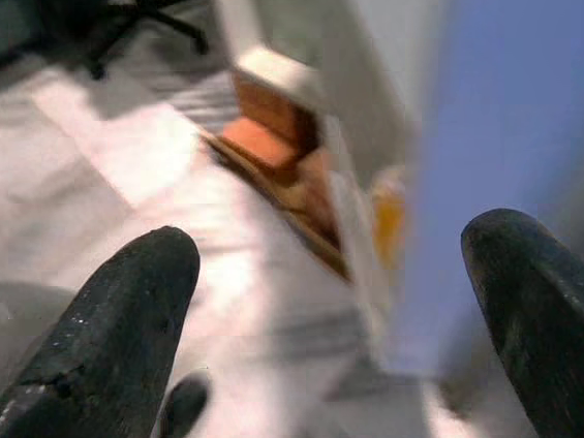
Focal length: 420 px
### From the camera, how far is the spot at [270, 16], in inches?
34.2 in

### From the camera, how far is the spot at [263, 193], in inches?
40.9 in

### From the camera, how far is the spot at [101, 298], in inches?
2.7 in

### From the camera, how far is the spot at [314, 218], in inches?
35.3 in

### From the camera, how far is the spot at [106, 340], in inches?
2.5 in

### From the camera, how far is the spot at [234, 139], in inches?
40.9 in

